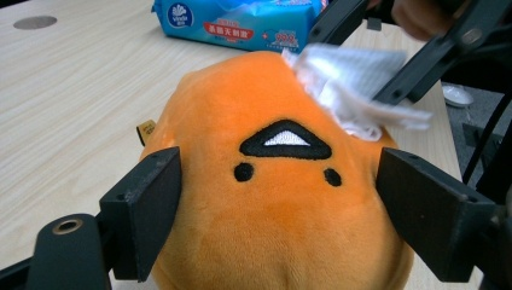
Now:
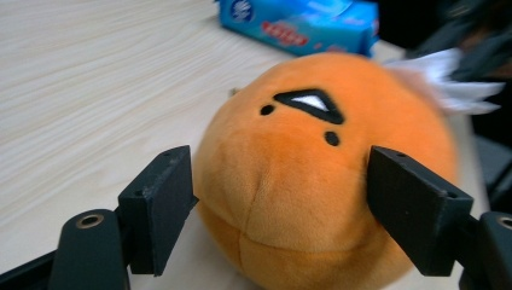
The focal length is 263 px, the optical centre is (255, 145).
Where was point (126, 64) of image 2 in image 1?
[60, 100]
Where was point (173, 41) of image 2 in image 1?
[113, 63]
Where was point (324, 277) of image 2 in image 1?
out of view
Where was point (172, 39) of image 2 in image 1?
[111, 61]
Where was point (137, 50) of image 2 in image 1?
[73, 81]
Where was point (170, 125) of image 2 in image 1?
[106, 157]
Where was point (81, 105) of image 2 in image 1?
[7, 156]
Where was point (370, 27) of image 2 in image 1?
[315, 4]
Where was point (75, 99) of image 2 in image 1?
[1, 151]
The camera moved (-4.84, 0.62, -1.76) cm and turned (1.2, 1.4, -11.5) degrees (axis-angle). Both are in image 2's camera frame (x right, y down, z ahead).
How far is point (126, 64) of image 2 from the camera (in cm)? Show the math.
Same point in image 1: (60, 100)
Lens distortion: small
With the camera's turn undone = (60, 100) rotated by (-1.2, -1.4, 11.5) degrees = (64, 66)
Shift in x = 64 - 126 = -62 px
Pixels from centre = 64 - 255 = -191 px
Depth = (focal length · move right - pixels from centre · move ahead) / shift = (263 · (-4.84) - (-191) · (-1.76)) / (-62) = (-1272.92 - 336.16) / (-62) = -1609.08 / (-62) = 26.0 cm
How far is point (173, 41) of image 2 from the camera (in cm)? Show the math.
Same point in image 1: (113, 63)
Lens distortion: small
With the camera's turn undone = (113, 63) rotated by (-1.2, -1.4, 11.5) degrees = (125, 41)
Shift in x = 125 - 173 = -48 px
Pixels from centre = 125 - 255 = -130 px
Depth = (focal length · move right - pixels from centre · move ahead) / shift = (263 · (-4.84) - (-130) · (-1.76)) / (-48) = (-1272.92 - 228.8) / (-48) = -1501.72 / (-48) = 31.3 cm
